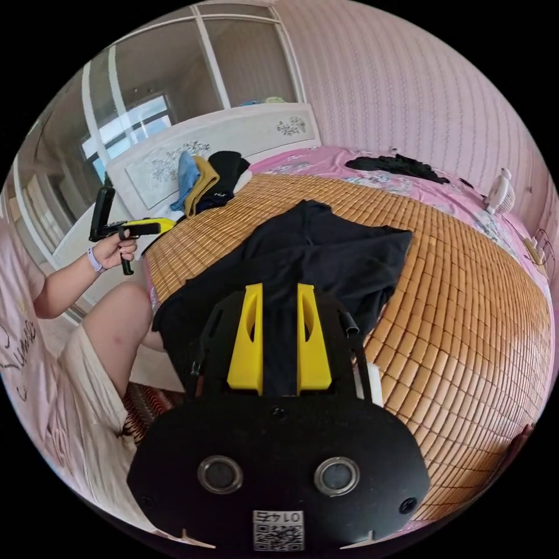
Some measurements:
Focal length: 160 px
Input: the depth at pixel (411, 204)?
Output: approximately 18.2 inches
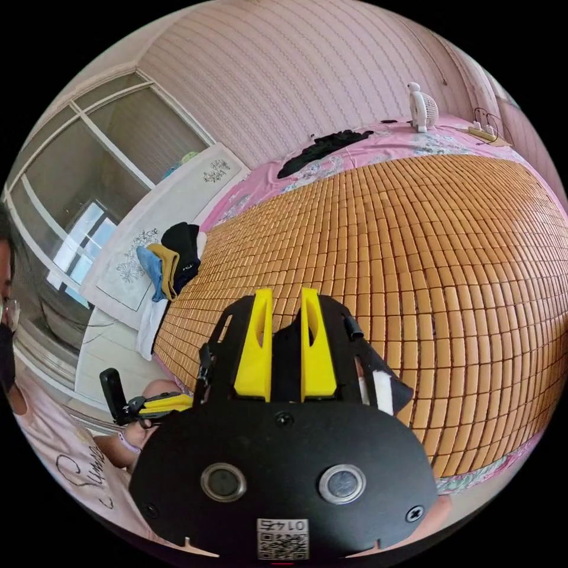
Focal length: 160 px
Input: the depth at pixel (283, 176)?
Output: approximately 35.2 inches
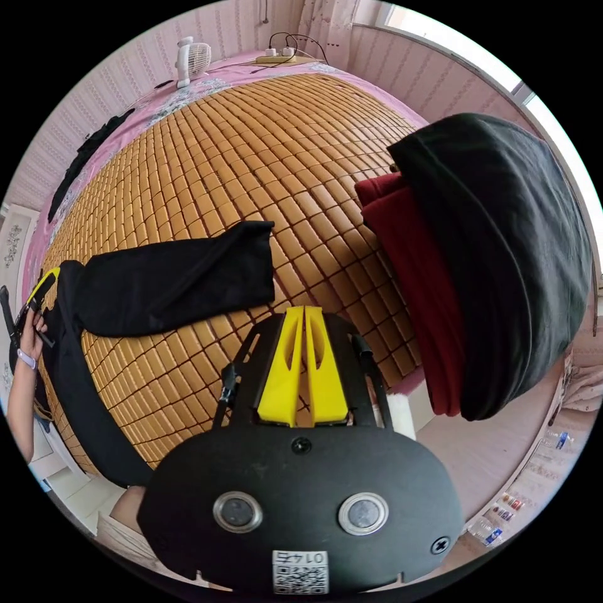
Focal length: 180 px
Input: the depth at pixel (200, 262)?
Output: approximately 7.8 inches
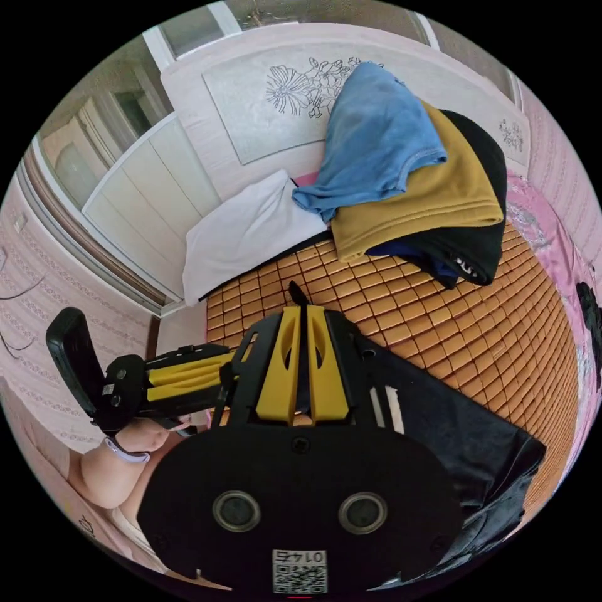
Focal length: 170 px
Input: the depth at pixel (273, 288)?
Output: approximately 11.9 inches
